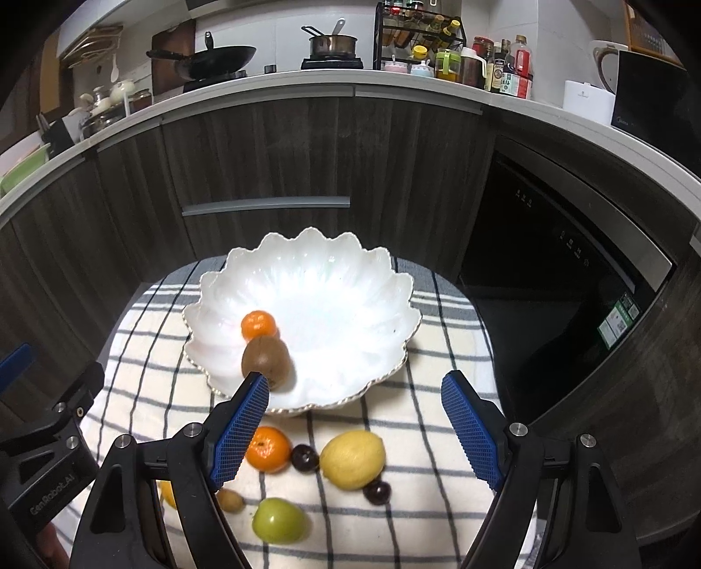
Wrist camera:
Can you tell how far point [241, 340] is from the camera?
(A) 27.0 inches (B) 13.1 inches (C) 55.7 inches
B
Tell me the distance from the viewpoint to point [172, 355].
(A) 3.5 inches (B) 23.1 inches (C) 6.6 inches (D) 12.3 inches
D
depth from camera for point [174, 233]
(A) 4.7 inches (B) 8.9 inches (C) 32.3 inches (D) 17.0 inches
C
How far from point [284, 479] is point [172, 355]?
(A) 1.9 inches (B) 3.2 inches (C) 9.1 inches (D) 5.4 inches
C
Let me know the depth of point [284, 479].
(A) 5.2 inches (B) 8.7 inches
B
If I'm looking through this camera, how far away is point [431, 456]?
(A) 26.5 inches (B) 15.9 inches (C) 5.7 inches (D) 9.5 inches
D
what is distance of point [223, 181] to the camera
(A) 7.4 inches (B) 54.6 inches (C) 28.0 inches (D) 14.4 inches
C
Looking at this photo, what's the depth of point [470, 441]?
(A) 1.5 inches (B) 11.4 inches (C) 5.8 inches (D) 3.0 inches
D
